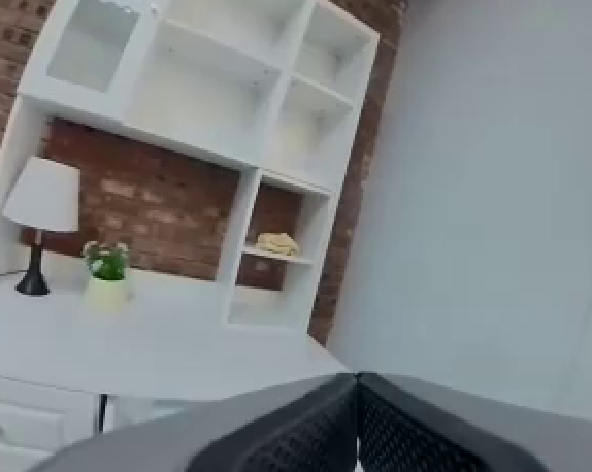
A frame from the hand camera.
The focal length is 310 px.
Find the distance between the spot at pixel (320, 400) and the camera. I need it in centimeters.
Looks like 9.3 cm.
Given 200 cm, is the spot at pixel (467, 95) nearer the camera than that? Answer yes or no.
yes
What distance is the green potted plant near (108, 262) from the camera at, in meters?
Somewhere near 0.865 m.
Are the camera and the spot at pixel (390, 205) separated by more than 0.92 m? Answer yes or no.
yes
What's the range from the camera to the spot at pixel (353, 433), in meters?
Somewhere near 0.100 m.
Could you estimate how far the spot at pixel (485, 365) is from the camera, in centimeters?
The depth is 78.1 cm.
